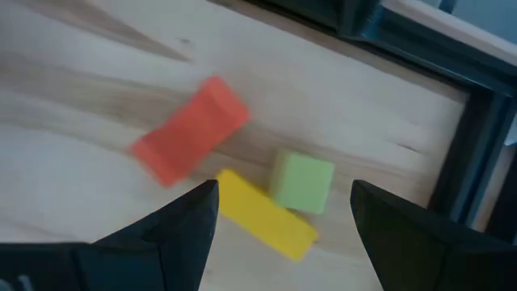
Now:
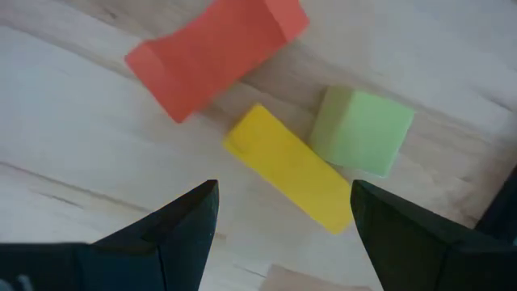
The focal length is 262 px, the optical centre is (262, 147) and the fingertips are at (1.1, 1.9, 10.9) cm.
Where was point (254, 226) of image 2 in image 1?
[233, 262]
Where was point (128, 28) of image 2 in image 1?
[131, 125]
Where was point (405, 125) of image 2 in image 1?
[328, 175]
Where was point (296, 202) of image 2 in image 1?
[262, 239]
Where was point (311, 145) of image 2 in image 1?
[269, 193]
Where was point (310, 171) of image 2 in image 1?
[270, 215]
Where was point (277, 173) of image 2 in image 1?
[245, 218]
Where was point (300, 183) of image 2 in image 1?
[264, 224]
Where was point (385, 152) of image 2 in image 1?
[319, 196]
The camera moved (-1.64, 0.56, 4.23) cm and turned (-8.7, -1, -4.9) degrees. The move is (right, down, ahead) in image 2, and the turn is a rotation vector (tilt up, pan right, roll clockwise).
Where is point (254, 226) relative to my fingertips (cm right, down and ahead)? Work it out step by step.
In image 1: (233, 262)
Lens distortion: small
With the camera's turn undone = (233, 262) rotated by (8.7, 1, 4.9) degrees = (231, 215)
Shift in x = 231 - 254 = -23 px
Pixels from centre = 231 - 262 = -31 px
Depth = (focal length * move right - pixels from centre * move ahead) / shift = (262 * (-1.64) - (-31) * 4.23) / (-23) = (-429.68 - (-131.13)) / (-23) = -298.55 / (-23) = 13.0 cm
Right of the camera = (x - centre x) * depth / focal length = (254 - 262) * 13.0 / 262 = -0.4 cm
Down from the camera = (y - centre y) * depth / focal length = (226 - 147) * 13.0 / 262 = 3.9 cm
From the fingertips = (right, down, depth) - fingertips = (-0.4, 3.9, 13.0) - (1.1, 1.9, 10.9) = (-1.5, 2.0, 2.1) cm
Would closing now pinch that exact spot? no
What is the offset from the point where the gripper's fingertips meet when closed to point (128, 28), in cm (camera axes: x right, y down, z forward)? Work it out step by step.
In image 1: (131, 125)
Lens distortion: small
With the camera's turn undone = (131, 125) rotated by (8.7, 1, 4.9) degrees = (137, 73)
Shift in y = 73 - 28 = 45 px
Pixels from centre = 73 - 147 = -74 px
Depth = (focal length * move down - pixels from centre * move ahead) / shift = (262 * 0.56 - (-74) * 4.23) / 45 = (146.72 - (-313.02)) / 45 = 459.74 / 45 = 10.2 cm
Right of the camera = (x - centre x) * depth / focal length = (128 - 262) * 10.2 / 262 = -5.2 cm
Down from the camera = (y - centre y) * depth / focal length = (28 - 147) * 10.2 / 262 = -4.6 cm
From the fingertips = (right, down, depth) - fingertips = (-5.2, -4.6, 10.2) - (1.1, 1.9, 10.9) = (-6.3, -6.5, -0.7) cm
Would closing now pinch that exact spot? no
